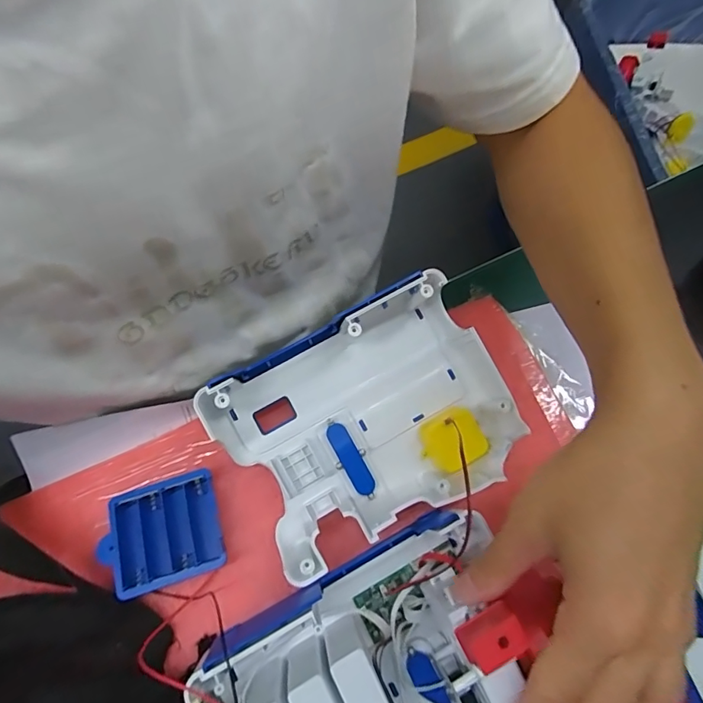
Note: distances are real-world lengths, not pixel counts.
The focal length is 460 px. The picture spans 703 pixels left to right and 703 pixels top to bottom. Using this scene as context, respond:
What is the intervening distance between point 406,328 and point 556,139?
156 mm

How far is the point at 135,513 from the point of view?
0.306 meters

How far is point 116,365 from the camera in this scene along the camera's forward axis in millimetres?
290

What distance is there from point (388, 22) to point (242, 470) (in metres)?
0.281

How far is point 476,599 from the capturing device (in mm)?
218

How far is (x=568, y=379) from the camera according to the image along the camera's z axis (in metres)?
0.367

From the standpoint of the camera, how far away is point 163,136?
181mm

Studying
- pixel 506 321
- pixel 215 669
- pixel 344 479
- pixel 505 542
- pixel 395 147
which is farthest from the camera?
pixel 506 321

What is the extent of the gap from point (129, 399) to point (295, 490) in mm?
133

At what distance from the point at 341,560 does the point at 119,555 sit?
0.143 metres

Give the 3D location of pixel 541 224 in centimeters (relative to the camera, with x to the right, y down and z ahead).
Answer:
(10.7, -7.1, 25.7)

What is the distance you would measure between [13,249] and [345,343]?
0.204 m

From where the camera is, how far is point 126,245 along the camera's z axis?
8.61 inches

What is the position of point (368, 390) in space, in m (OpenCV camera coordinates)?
(0.012, 0.028, 0.332)

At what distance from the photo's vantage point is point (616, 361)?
0.655ft

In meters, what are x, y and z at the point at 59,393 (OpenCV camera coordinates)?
(-0.175, 0.025, 0.276)

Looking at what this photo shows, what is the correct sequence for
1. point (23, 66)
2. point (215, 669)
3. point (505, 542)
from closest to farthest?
1. point (23, 66)
2. point (505, 542)
3. point (215, 669)

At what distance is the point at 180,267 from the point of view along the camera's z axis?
0.854 feet

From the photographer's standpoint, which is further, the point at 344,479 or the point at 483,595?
the point at 344,479

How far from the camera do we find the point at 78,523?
1.022 feet

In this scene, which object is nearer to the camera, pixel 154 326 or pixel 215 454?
pixel 154 326

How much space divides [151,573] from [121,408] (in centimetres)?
11.5

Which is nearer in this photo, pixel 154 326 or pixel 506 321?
pixel 154 326
